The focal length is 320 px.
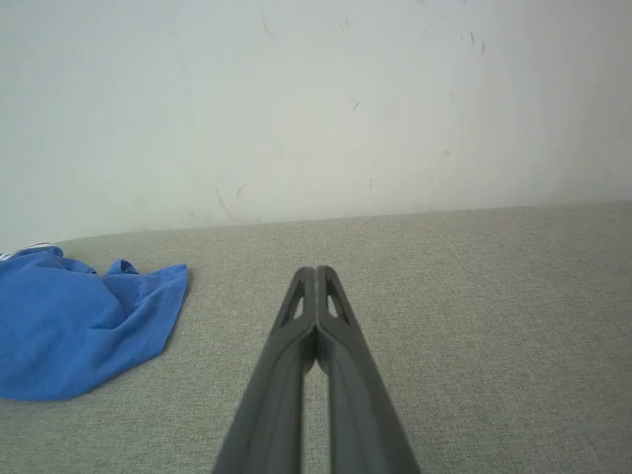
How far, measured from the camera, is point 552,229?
39.1 cm

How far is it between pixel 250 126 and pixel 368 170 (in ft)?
0.674

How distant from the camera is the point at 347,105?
1.617ft

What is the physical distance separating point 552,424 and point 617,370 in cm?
7.5

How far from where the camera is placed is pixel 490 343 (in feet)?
0.820

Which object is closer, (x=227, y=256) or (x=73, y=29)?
(x=227, y=256)

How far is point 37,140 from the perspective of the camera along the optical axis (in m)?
0.516

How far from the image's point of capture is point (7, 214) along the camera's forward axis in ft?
1.944

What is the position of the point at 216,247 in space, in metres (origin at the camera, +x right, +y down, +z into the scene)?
(-0.122, 0.013, 0.407)

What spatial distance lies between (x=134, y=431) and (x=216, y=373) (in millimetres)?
61

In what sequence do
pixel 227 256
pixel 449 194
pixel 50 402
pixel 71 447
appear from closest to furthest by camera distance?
pixel 71 447
pixel 50 402
pixel 227 256
pixel 449 194

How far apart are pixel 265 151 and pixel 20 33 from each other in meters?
0.367

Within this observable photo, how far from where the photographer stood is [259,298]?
12.29 inches

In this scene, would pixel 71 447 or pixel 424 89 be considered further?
pixel 424 89

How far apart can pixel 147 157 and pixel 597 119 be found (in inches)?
29.22

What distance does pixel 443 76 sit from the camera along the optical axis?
46.9 centimetres

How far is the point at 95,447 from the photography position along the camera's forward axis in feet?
0.696

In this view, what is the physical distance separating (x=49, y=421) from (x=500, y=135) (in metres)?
0.643

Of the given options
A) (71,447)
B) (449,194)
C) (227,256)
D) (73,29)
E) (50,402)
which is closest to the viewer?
(71,447)

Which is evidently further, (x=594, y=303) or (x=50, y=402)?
(x=594, y=303)

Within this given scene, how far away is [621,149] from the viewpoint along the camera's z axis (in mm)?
533

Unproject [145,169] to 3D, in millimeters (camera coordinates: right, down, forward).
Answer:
(-284, -113, 550)

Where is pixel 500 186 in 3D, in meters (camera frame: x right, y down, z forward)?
(0.332, -0.090, 0.573)
